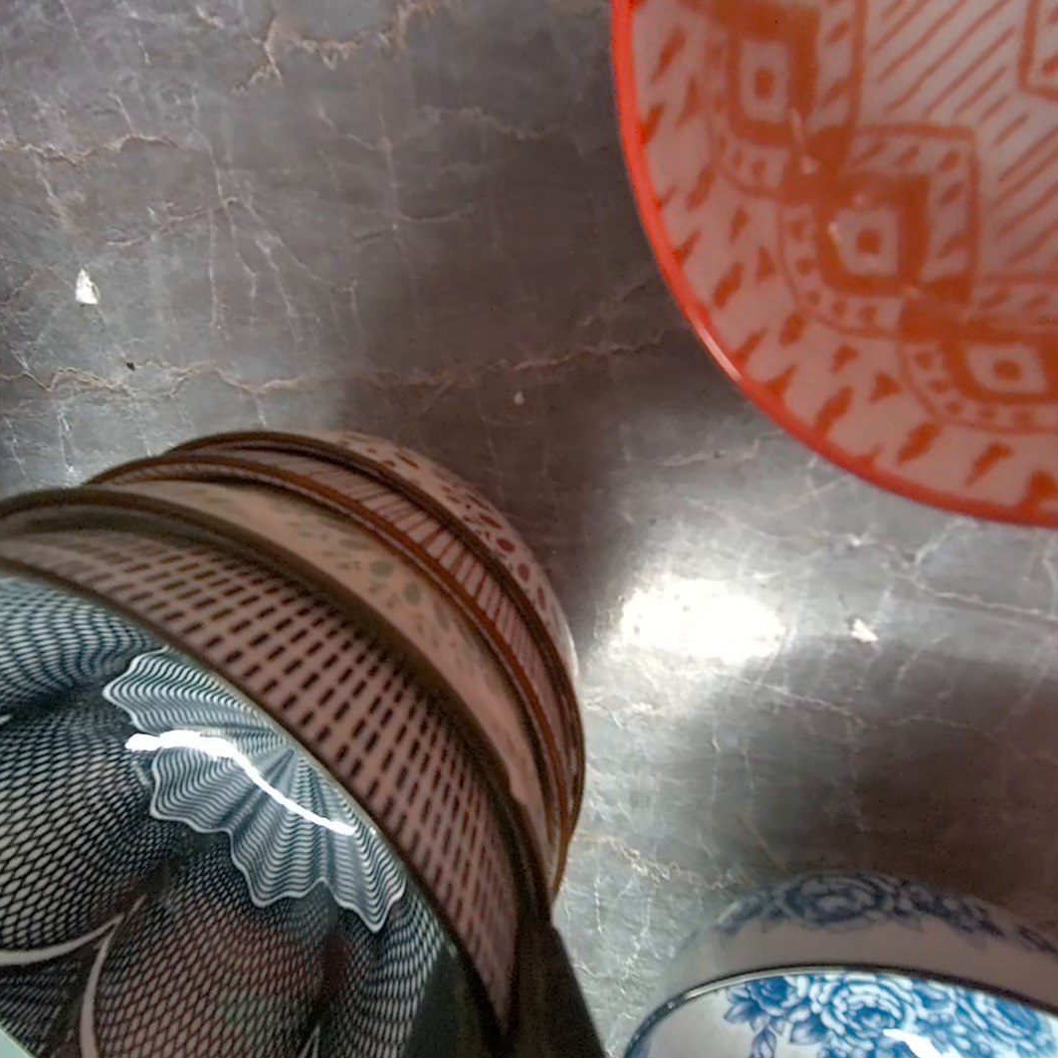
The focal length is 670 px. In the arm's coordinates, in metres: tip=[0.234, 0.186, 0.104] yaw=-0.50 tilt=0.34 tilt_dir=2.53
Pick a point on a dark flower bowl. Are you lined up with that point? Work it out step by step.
Dark flower bowl: pixel (129, 828)
Going straight down, the gripper lands at: (619, 641)
Error right in the picture ≈ -0.089 m
Error up in the picture ≈ -0.019 m
Picture right, in the arm's axes = (cos(yaw), sin(yaw)) = (cos(-0.50), sin(-0.50)) = (0.878, -0.479)
Picture up, in the arm's axes = (-sin(yaw), cos(yaw)) = (0.479, 0.878)
Move = error right * picture right + error up * picture up = -0.089 * (0.878, -0.479) + (-0.019) * (0.479, 0.878) = (-0.087, 0.026) m
Goal = tip + move = (0.234, 0.186) + (-0.087, 0.026) = (0.147, 0.212) m
Distance to move = sqrt((-0.087)^2 + 0.026^2) = 0.091 m
Lined up (within 0.02 m)? 0.091 >= 0.02, so no
